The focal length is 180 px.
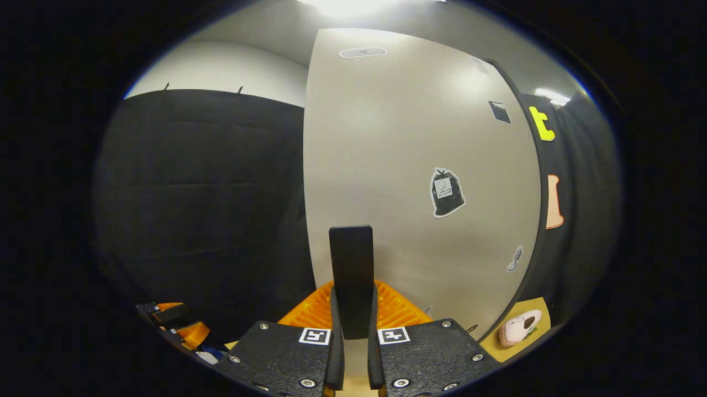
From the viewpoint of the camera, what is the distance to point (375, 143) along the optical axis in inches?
7.66

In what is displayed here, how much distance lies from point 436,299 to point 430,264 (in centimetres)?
6.3

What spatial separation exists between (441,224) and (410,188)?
0.184 ft

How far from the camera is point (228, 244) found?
667 mm

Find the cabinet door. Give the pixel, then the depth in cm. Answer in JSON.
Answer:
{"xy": [398, 166], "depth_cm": 18.7}

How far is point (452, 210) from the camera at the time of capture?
0.167 meters

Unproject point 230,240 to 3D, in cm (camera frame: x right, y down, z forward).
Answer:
(-59.4, 20.3, 67.4)

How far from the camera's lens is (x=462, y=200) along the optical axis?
16.4 cm

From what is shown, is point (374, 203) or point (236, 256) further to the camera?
point (236, 256)

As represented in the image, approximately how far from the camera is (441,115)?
0.539 feet

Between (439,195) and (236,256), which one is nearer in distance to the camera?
(439,195)

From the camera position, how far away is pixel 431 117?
16.9cm

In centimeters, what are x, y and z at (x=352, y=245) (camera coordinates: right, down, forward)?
(-0.1, 3.7, 13.1)

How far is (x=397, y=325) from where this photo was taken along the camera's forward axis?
7.6cm

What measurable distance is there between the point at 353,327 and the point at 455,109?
0.935 ft

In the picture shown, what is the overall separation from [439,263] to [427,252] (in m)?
0.022

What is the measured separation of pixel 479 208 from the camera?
159 millimetres
